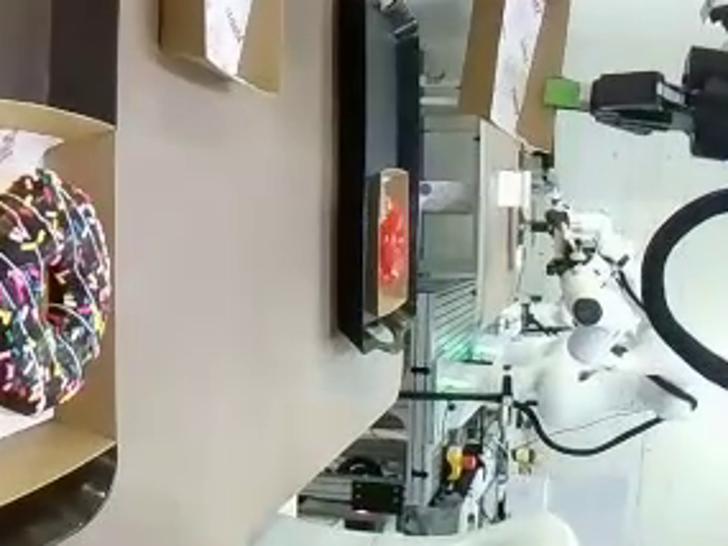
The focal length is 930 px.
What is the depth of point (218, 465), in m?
0.62
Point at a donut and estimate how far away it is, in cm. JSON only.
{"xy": [21, 266], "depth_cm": 32.8}
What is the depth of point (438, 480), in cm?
269.5
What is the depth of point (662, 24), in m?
4.25
